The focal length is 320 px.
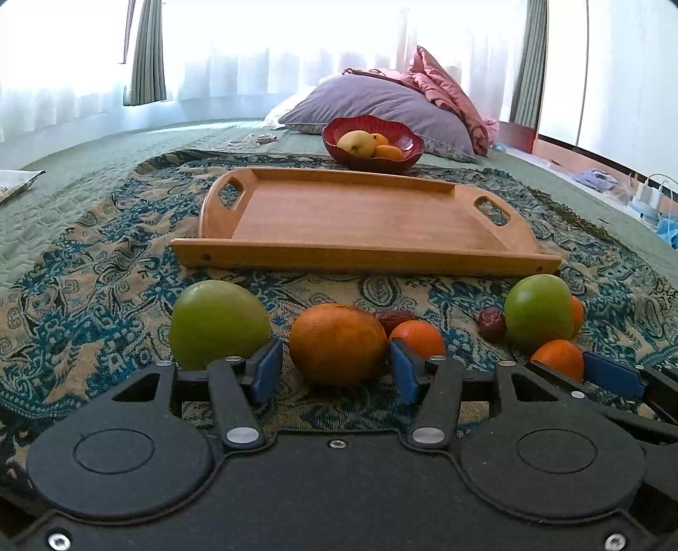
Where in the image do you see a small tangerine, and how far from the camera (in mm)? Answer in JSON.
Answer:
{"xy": [417, 337], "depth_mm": 168}

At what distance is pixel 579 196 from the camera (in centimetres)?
73.1

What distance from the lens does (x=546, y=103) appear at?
1.32 meters

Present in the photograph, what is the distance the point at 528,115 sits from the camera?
4.836 ft

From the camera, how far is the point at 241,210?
34.1 cm

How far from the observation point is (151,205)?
0.36 meters

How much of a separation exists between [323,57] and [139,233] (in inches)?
61.59

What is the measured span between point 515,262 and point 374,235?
145mm

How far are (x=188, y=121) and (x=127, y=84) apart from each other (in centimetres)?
45.4

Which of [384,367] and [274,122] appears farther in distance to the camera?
[274,122]

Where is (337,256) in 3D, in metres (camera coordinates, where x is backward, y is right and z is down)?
(-0.252, 0.000, -0.008)

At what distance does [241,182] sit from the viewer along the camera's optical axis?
1.261ft

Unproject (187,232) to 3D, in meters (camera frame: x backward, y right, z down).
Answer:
(-0.298, -0.153, -0.035)

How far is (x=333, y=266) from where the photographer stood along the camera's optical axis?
0.26 meters

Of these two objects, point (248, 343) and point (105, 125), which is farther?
point (105, 125)

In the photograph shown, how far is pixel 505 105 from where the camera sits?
153.5 cm

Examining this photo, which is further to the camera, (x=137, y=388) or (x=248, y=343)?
(x=248, y=343)

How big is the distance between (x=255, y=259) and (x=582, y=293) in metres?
0.32

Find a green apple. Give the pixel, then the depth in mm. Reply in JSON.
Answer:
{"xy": [218, 324], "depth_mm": 138}

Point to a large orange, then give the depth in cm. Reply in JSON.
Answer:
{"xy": [337, 343], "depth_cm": 14.2}
